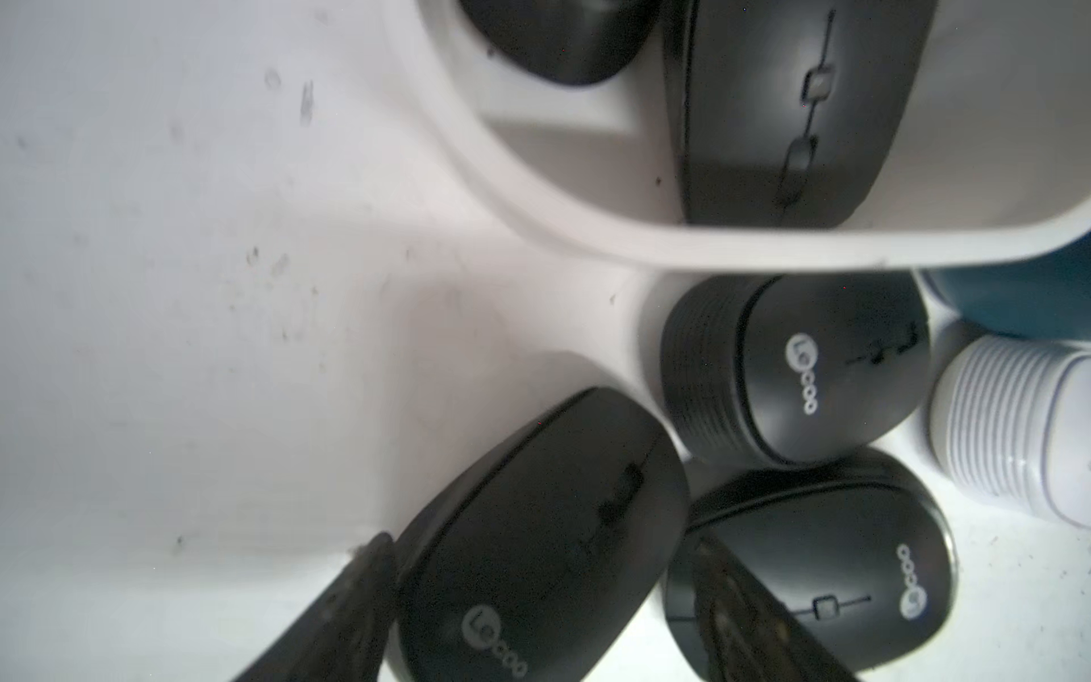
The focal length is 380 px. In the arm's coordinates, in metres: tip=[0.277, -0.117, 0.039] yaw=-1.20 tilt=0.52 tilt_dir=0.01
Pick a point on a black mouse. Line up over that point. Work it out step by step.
Black mouse: pixel (532, 561)
Spot straight below the gripper: (542, 549)
Error right in the image ≈ -0.003 m
Error up in the image ≈ -0.001 m
Image right, in the arm's axes = (cos(yaw), sin(yaw)) = (cos(-1.20), sin(-1.20)) = (0.362, -0.932)
Image up, in the arm's axes = (-sin(yaw), cos(yaw)) = (0.932, 0.362)
Move = error right · image right + error up · image up = -0.003 · (0.362, -0.932) + (-0.001) · (0.932, 0.362) = (-0.002, 0.002) m
Goal = tip + move = (0.277, -0.117) + (-0.002, 0.002) = (0.275, -0.115) m
Length of the move = √((-0.002)² + 0.002²) = 0.003 m
Lined up to begin with (within 0.02 m)? 0.003 < 0.02, so yes
